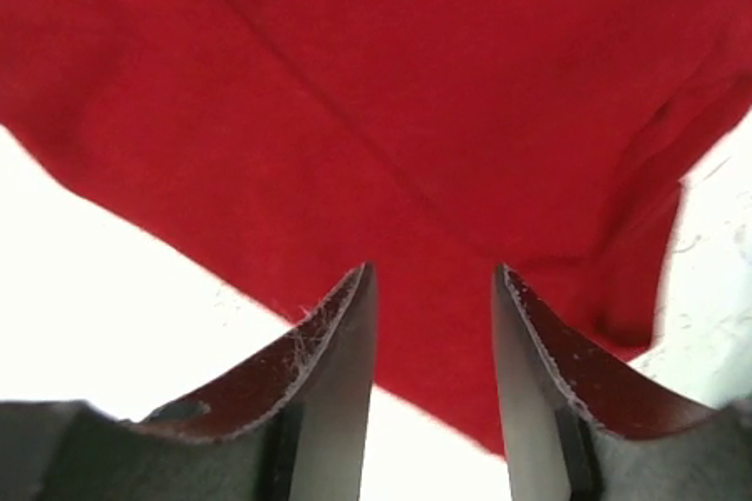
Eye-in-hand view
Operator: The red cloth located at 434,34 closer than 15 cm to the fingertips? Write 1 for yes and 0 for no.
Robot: 1
